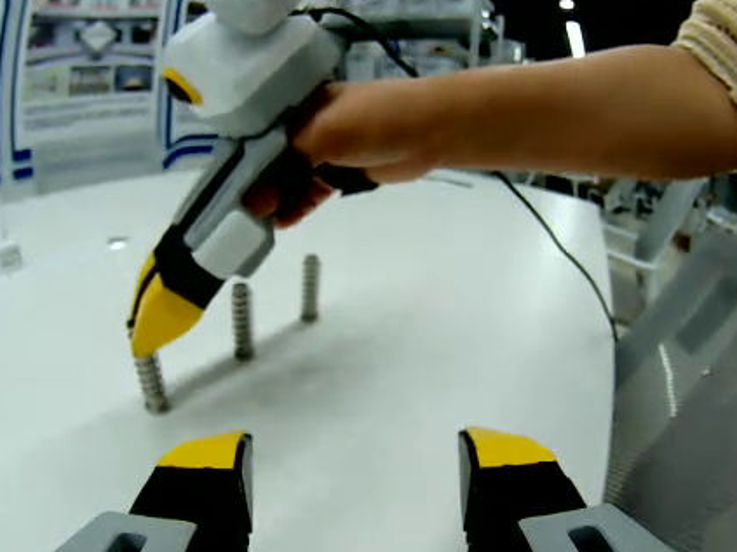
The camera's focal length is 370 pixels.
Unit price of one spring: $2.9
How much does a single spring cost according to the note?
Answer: A single spring costs $2.9.
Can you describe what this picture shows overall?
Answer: A person's arm reaches in from the right, holding a white, black and yellow gripper device over a white tabletop. Three ribbed metal pieces that look like springs stand in a row on the table, and another gripper's yellow-tipped jaws show at the bottom. Posters and workshop-like clutter are blurred in the background.
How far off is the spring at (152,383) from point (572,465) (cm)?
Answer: About 25.8 cm
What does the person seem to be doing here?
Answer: Gripping or placing a spring-like piece
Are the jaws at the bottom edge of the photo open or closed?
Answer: Open
